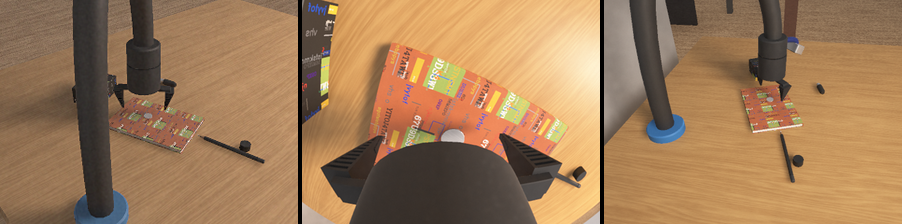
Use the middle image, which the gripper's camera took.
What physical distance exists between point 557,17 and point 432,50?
0.117 metres

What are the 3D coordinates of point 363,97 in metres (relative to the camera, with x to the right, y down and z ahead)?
(-0.076, -0.014, 0.128)

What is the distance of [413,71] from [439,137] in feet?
0.196

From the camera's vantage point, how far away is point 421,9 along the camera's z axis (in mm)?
103

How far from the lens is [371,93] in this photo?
4.99 inches

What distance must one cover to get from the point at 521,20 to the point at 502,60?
0.125 ft

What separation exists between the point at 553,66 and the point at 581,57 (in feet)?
0.133

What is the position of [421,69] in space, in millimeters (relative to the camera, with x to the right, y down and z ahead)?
(-21, -31, 113)

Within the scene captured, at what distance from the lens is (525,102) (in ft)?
0.425

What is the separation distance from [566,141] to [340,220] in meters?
0.420

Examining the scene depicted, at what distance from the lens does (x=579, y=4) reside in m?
0.100

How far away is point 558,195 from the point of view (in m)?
0.220

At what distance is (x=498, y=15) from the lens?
4.23 inches

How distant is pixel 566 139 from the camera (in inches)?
6.47

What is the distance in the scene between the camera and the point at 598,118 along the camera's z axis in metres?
0.156

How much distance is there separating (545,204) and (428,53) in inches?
12.00

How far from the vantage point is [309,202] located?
0.665ft

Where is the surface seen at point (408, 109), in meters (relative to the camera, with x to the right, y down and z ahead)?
(-0.034, -0.002, 0.126)
